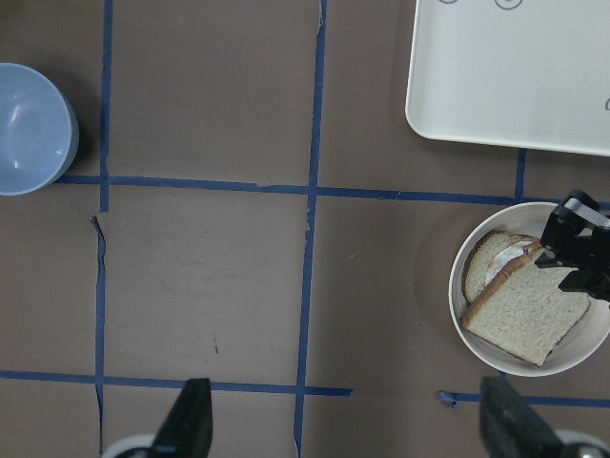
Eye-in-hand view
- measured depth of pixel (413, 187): 51 centimeters
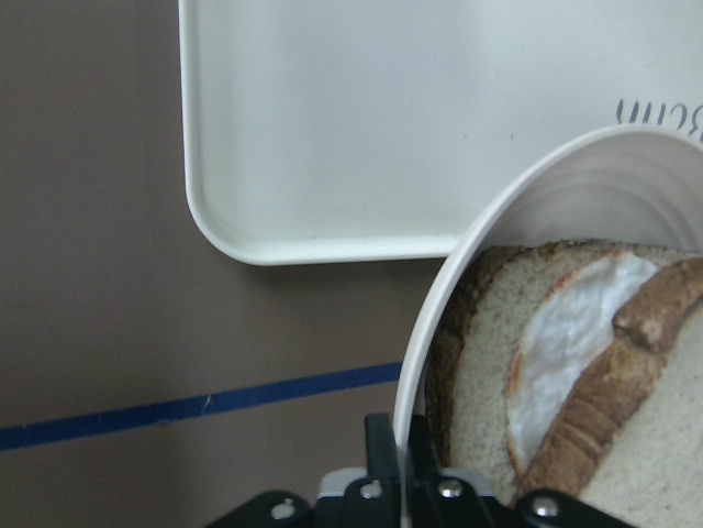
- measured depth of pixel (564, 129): 29 centimeters
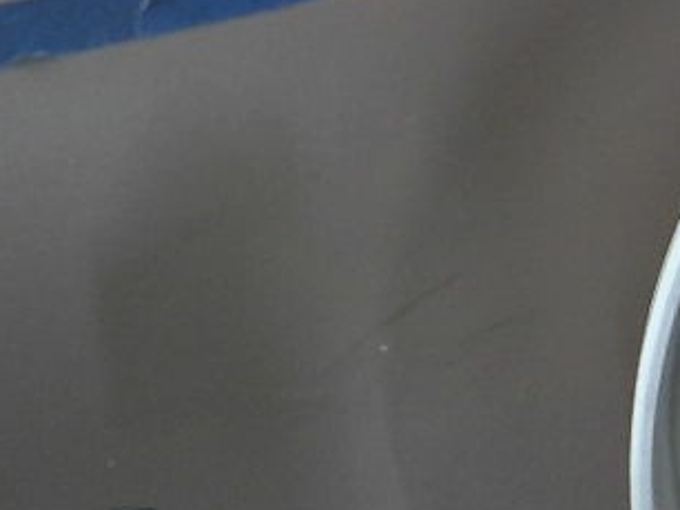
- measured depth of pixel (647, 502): 17 centimeters
